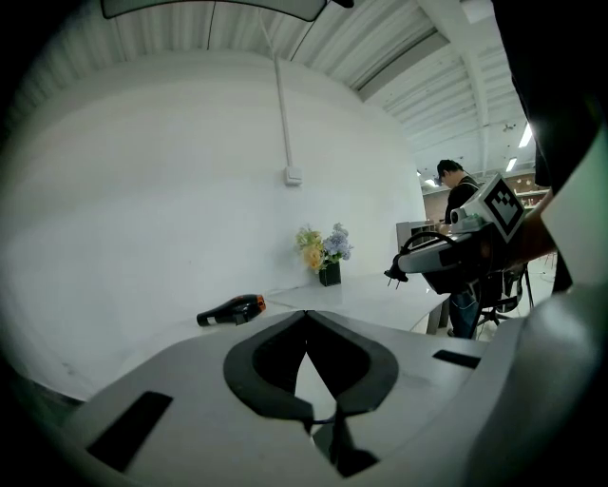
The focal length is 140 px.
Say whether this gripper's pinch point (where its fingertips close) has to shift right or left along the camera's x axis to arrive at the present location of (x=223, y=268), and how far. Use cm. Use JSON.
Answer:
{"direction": "left", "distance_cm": 37.8}

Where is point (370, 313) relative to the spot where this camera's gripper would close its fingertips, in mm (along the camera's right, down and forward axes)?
(206, 181, 309)

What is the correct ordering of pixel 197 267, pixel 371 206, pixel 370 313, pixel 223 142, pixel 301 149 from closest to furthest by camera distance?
pixel 370 313 → pixel 197 267 → pixel 223 142 → pixel 301 149 → pixel 371 206

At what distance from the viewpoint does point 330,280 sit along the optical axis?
2.362ft

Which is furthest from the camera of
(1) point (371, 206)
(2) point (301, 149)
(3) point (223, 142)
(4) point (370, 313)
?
(1) point (371, 206)

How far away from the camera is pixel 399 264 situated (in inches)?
6.94

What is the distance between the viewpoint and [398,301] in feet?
1.49

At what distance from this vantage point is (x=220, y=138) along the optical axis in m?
0.59

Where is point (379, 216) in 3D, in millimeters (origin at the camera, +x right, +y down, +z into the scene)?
(619, -216, 1103)

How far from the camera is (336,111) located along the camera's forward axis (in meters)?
0.98

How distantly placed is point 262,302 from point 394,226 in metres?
1.29

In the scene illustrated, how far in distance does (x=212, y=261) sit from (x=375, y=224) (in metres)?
1.12

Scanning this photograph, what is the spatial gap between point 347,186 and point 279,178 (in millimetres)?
488

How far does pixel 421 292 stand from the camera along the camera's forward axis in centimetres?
48.3

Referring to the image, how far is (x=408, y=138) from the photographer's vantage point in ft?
6.93

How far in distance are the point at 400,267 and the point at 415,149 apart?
3922mm

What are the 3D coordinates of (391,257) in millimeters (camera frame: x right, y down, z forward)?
(779, 135, 1168)

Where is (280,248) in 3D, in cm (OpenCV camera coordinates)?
(-12.4, 3.3, 72.3)

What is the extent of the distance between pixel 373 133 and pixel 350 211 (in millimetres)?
1038

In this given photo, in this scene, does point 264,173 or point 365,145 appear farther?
point 365,145

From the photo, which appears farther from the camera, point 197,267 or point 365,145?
point 365,145

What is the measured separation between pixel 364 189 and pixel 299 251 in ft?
2.38

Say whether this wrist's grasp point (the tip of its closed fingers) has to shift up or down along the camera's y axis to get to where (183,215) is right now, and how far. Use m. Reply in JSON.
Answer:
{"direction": "up", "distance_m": 0.173}

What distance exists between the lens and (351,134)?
1.03 metres

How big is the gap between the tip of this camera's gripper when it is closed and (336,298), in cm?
51.7

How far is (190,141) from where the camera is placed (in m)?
0.52
